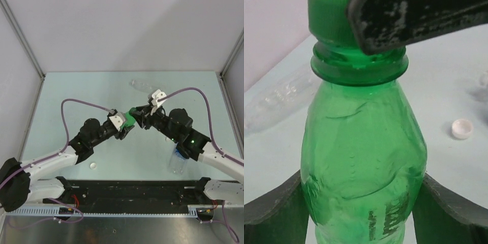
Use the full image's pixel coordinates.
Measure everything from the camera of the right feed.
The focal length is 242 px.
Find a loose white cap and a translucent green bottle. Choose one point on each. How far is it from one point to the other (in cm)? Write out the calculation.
Loose white cap: pixel (462, 128), depth ≈ 38.6 cm
Translucent green bottle: pixel (363, 179), depth ≈ 9.2 cm
Offset in the image plane ≈ 16.1 cm
Depth offset = 38.6 − 9.2 = 29.4 cm
Straight-line distance = √(offset in the image plane² + depth offset²) = √(16.1² + 29.4²) = 33.5 cm
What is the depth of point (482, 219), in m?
0.074
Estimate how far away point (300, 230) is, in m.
0.116
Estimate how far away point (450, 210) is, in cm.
8.5
